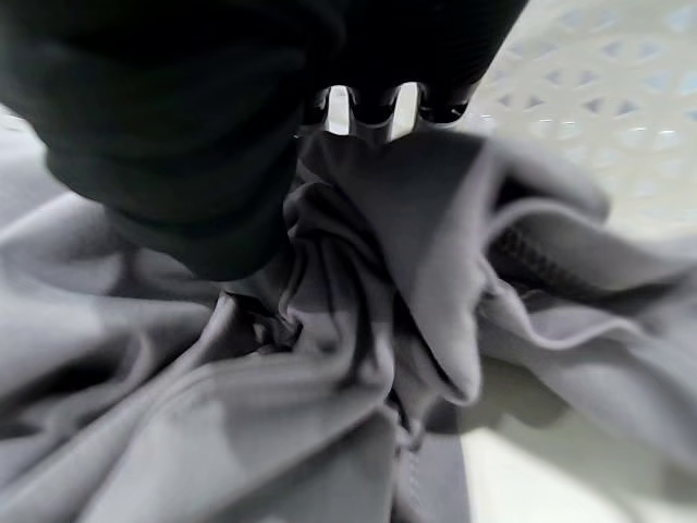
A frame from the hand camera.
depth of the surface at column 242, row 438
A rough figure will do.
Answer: approx. 9 cm
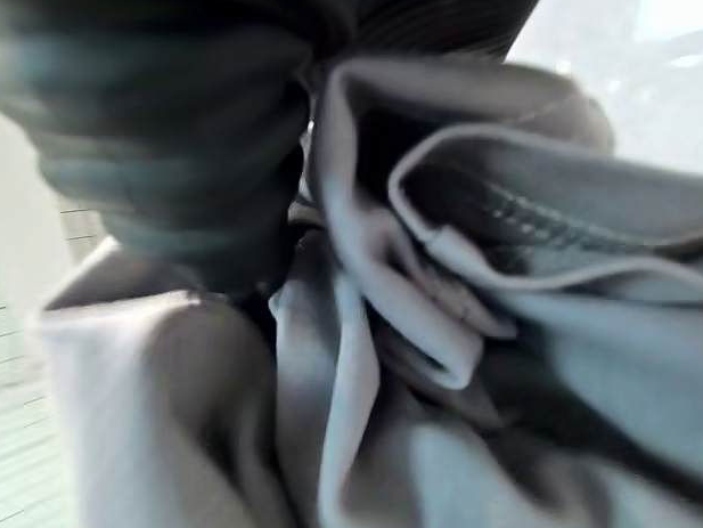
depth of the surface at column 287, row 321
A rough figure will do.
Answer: approx. 7 cm
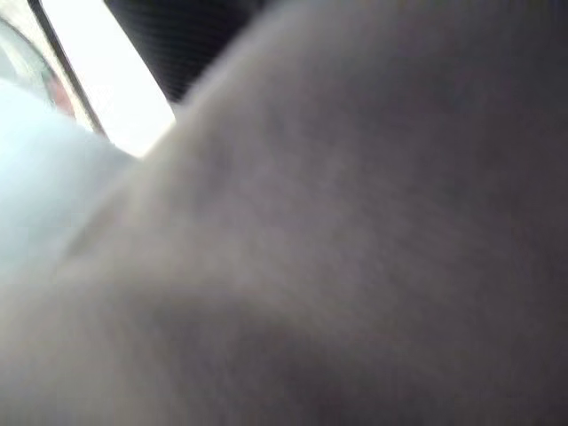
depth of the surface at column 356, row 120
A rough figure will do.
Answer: approx. 4 cm
